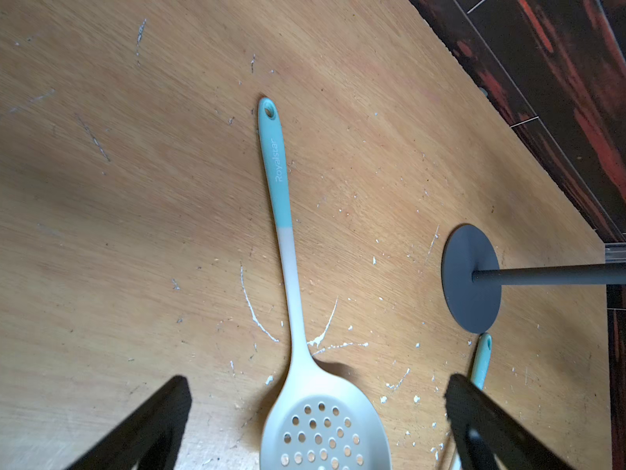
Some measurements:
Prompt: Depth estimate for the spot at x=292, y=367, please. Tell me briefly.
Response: The distance from the camera to the spot at x=292, y=367 is 8 inches.

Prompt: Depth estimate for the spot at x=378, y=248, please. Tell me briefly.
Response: The distance from the camera to the spot at x=378, y=248 is 11 inches.

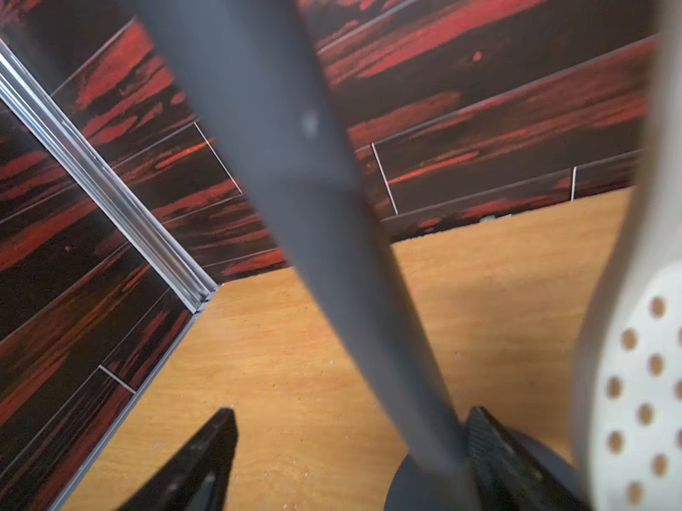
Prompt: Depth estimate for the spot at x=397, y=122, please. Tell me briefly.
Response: The distance from the camera to the spot at x=397, y=122 is 14 inches.

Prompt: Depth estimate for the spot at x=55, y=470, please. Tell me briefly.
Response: The distance from the camera to the spot at x=55, y=470 is 16 inches.

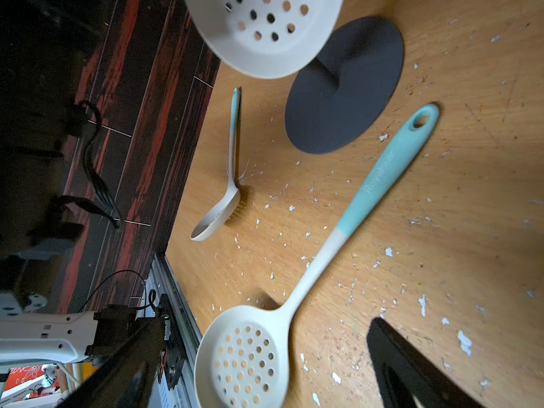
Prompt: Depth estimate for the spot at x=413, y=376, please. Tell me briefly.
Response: The distance from the camera to the spot at x=413, y=376 is 3 inches.

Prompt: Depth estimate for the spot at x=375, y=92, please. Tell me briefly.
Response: The distance from the camera to the spot at x=375, y=92 is 8 inches.

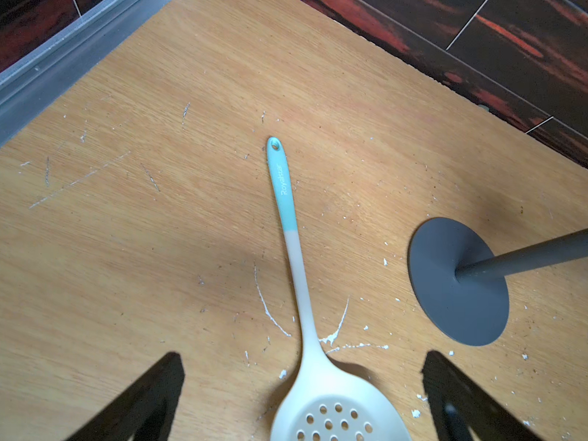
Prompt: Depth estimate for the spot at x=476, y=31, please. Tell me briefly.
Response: The distance from the camera to the spot at x=476, y=31 is 15 inches.

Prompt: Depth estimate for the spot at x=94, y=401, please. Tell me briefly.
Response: The distance from the camera to the spot at x=94, y=401 is 7 inches.

